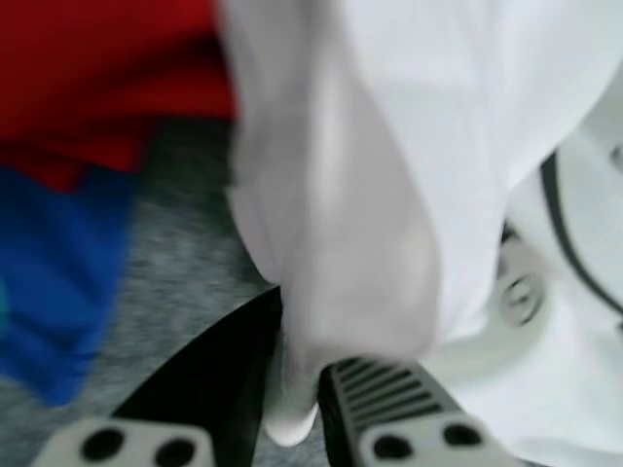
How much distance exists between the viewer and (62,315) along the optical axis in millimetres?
133

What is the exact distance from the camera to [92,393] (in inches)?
5.78

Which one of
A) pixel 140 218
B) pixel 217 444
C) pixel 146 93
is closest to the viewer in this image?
pixel 217 444

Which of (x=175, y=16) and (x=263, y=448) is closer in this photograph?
(x=175, y=16)

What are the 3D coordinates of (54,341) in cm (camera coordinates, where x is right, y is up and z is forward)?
(-7.5, -3.4, 13.4)

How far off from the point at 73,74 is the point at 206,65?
0.027m

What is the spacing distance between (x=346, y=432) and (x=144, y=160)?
0.090 m

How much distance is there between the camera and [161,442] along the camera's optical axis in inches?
2.83

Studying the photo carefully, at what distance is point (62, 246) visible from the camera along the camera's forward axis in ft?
0.414

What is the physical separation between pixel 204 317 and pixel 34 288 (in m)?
0.050

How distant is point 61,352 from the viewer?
0.134 meters

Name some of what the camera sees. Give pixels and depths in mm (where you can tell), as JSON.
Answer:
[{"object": "white T-shirt", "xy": [389, 147]}, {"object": "blue cloth", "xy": [58, 272], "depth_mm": 129}]

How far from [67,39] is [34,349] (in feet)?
0.315

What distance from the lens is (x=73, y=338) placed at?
13.5cm

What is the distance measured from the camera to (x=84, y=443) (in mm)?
71

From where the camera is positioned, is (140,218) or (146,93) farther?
(140,218)

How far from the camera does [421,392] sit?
0.089 m

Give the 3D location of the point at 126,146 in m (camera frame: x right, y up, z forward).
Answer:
(-0.043, 0.020, 0.107)
